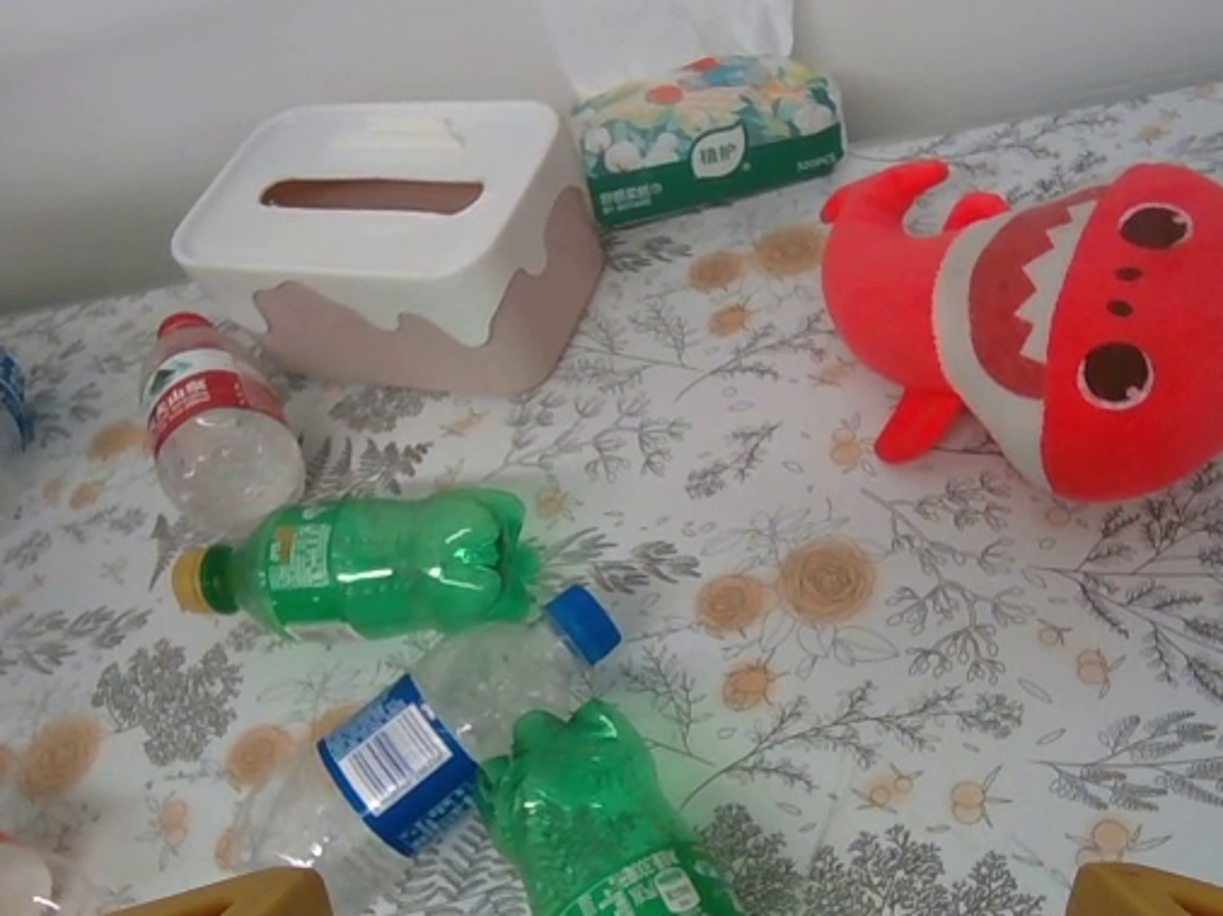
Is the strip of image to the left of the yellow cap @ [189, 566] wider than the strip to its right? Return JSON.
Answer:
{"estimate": "no"}
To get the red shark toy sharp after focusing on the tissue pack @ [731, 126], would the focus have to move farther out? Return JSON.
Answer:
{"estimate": "no"}
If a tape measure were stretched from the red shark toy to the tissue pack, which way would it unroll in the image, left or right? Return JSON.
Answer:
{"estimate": "left"}
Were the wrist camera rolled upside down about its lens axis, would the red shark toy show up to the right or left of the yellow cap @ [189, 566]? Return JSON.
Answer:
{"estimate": "left"}
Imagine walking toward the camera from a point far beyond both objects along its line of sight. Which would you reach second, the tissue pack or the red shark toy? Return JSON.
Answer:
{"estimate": "the red shark toy"}
